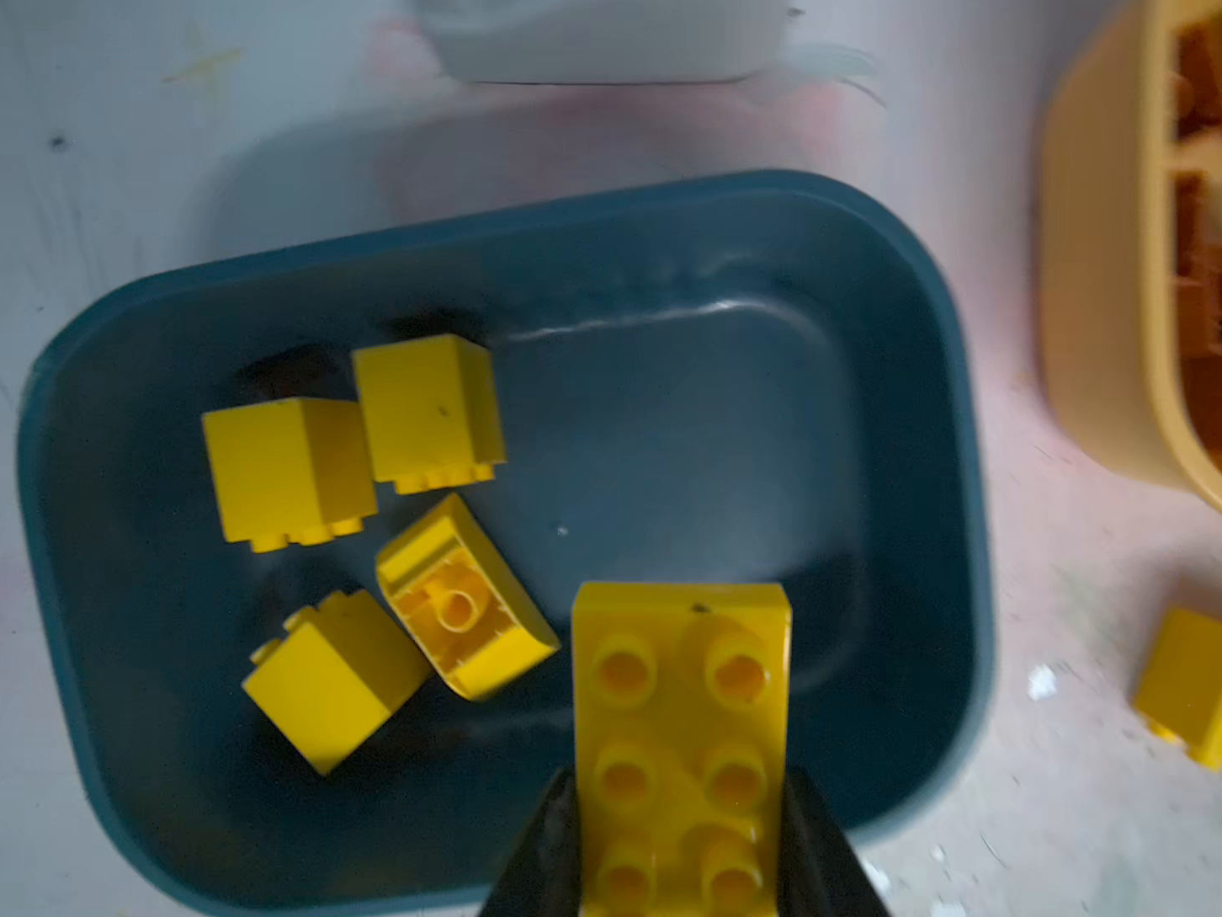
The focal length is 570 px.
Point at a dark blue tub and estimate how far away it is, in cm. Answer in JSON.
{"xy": [677, 420], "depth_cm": 20.3}
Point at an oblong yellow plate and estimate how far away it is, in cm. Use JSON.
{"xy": [682, 681], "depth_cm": 7.9}
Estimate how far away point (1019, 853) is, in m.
0.218
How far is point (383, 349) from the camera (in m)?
0.174
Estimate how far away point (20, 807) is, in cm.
22.0
